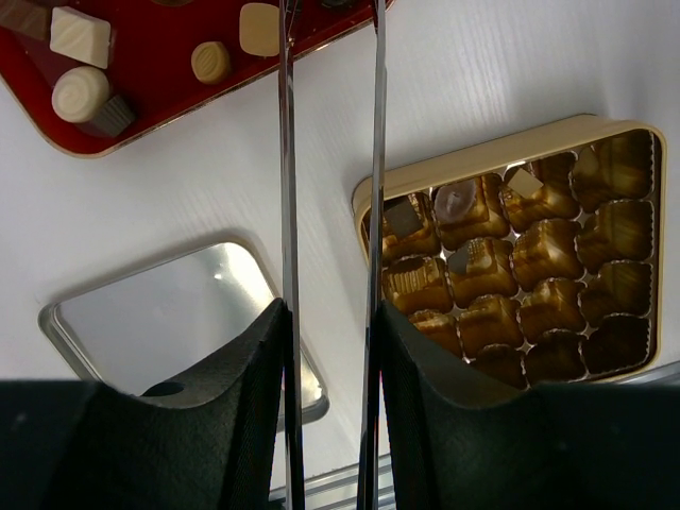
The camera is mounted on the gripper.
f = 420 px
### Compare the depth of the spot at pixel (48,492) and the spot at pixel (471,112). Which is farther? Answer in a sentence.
Between the spot at pixel (48,492) and the spot at pixel (471,112), the greater distance from the camera belongs to the spot at pixel (471,112).

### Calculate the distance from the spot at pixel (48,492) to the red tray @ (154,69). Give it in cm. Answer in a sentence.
The red tray @ (154,69) lies at a distance from the spot at pixel (48,492) of about 28.2cm.

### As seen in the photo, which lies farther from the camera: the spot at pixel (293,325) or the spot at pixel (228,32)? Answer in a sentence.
When the spot at pixel (293,325) and the spot at pixel (228,32) are compared by camera distance, the farther is the spot at pixel (228,32).

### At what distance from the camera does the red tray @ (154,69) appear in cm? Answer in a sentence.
Judging by eye, the red tray @ (154,69) is 25.8cm from the camera.

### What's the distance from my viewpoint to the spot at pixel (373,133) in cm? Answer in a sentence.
The estimated depth of the spot at pixel (373,133) from the camera is 27.8cm.

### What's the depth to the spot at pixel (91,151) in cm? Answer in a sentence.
The camera sees the spot at pixel (91,151) at a depth of 26.2cm.

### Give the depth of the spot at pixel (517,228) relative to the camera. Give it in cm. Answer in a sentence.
In this image, the depth of the spot at pixel (517,228) is roughly 25.8cm.

